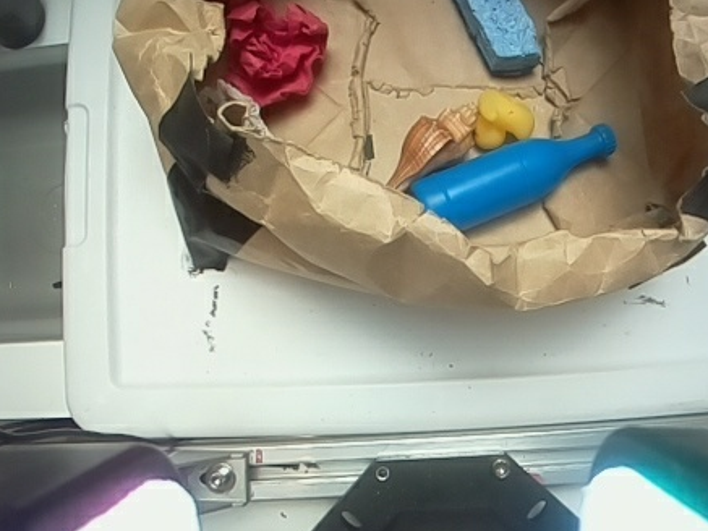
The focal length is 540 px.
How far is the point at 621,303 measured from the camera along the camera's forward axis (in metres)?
0.29

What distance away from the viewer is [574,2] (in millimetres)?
292

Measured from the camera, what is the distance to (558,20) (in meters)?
0.30

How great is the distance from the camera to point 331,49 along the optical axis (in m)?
0.30

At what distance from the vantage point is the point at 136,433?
0.945 ft

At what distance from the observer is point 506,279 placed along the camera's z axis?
0.19 m

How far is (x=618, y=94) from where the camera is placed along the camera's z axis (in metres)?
0.28
